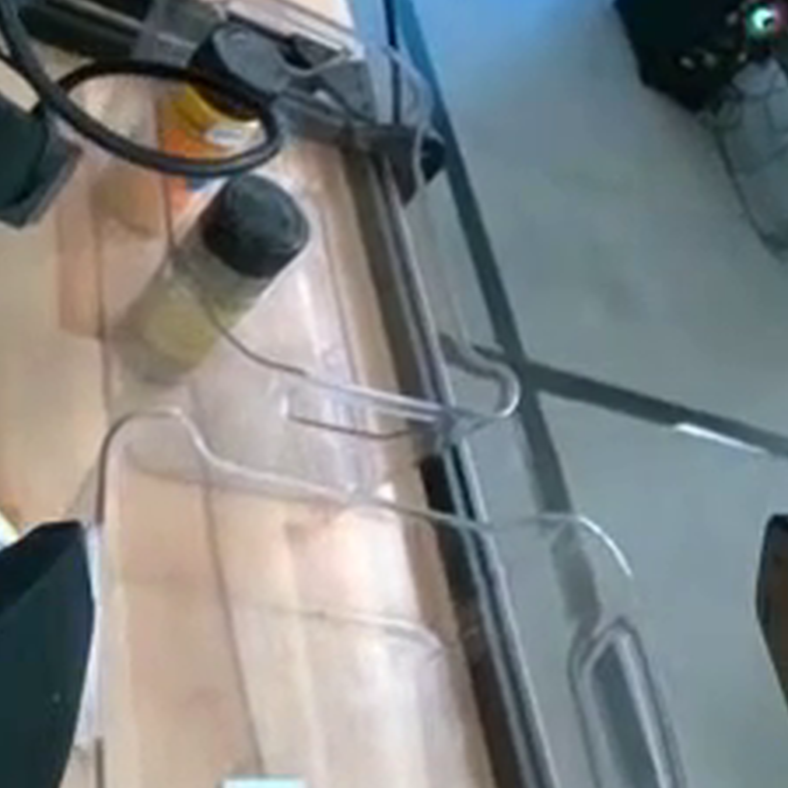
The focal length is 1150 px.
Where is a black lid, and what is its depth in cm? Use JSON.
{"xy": [257, 218], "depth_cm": 49.2}
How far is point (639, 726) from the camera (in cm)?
48.7
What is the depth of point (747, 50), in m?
3.434
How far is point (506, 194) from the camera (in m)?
2.625
